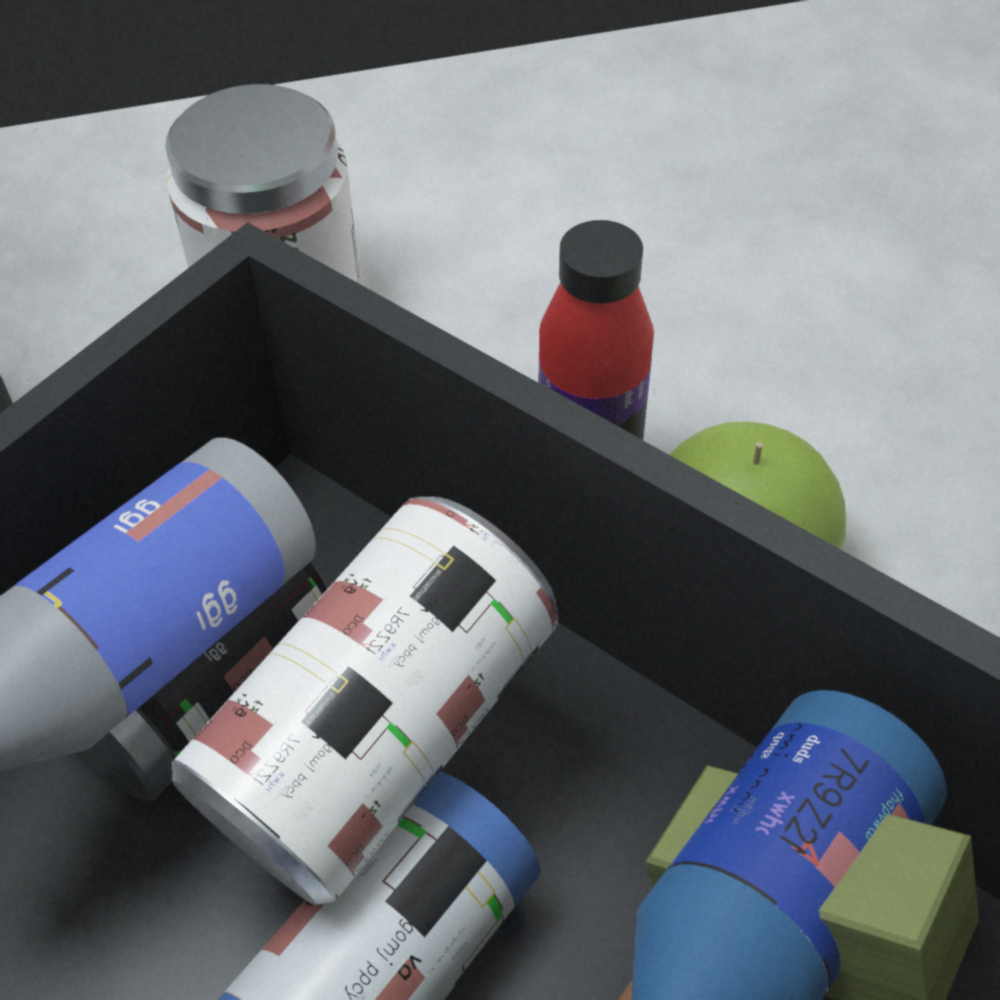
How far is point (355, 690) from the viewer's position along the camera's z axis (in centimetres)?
41.6

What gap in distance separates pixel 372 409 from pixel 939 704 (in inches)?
9.33

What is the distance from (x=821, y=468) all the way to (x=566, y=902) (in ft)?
0.612

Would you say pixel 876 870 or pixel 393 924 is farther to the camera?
pixel 393 924

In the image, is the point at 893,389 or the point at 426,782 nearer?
the point at 426,782

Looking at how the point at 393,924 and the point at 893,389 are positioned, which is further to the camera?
the point at 893,389

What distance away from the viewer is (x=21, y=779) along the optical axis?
20.50 inches

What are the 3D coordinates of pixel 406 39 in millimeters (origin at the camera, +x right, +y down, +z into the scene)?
(-144, -709, 2141)

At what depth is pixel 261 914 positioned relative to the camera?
488mm

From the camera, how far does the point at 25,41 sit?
2152 millimetres

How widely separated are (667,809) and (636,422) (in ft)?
0.491

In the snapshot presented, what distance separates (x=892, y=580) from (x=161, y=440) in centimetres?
27.7

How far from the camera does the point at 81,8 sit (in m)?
2.204

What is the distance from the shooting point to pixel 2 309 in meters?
0.678

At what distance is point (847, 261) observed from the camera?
2.264 feet

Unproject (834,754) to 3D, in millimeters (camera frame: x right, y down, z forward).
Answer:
(98, 74, 407)

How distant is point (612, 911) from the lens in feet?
1.596
